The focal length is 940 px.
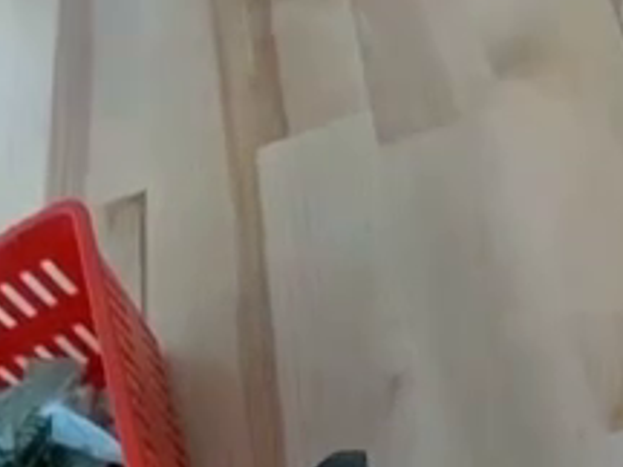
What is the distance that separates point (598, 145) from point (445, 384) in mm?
88

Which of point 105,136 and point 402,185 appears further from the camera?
point 105,136

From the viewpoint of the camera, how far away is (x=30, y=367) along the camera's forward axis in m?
0.29

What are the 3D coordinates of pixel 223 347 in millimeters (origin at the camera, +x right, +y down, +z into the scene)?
(-26, 36, 292)

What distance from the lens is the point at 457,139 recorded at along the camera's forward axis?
302 mm

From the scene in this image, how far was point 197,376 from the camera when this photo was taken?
11.43 inches

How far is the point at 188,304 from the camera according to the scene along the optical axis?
12.13 inches

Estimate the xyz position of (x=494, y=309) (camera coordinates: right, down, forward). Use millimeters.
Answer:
(52, 22, 260)

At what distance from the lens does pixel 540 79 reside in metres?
0.30

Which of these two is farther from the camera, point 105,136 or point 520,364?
point 105,136

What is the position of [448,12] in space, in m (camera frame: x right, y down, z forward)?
(0.050, -0.078, 0.338)

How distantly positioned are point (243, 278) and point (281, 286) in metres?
0.01

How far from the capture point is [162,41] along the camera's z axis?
0.40m

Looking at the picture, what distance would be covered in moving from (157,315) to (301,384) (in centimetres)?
6.3

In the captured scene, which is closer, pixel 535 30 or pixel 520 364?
pixel 520 364

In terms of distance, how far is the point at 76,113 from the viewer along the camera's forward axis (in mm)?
390

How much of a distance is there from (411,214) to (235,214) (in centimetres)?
6.4

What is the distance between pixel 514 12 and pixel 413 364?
136 millimetres

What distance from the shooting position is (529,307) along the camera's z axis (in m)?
0.26

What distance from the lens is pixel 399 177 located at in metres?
0.30

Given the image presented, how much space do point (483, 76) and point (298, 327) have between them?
4.15 inches
